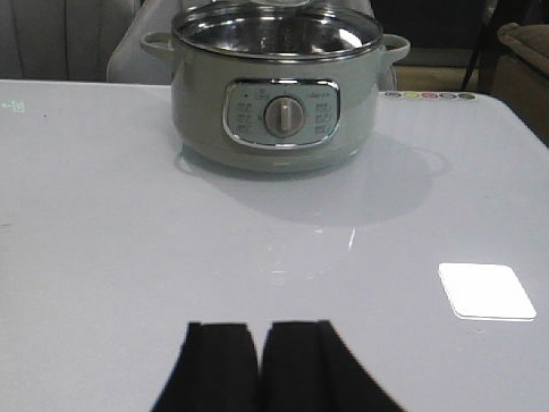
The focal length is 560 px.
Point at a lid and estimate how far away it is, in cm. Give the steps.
Pixel: (281, 30)
Edges: (172, 24), (381, 31)
Size in pixels = √((381 - 172)² + (31 - 24)²) = 209 px
True size ≈ 23.0 cm
Distance from the camera = focal length · true size / size in pixels = 560 · 23.0 / 209 = 61.6 cm
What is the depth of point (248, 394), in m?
0.10
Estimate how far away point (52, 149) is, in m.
0.67
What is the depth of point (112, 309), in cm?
43.9
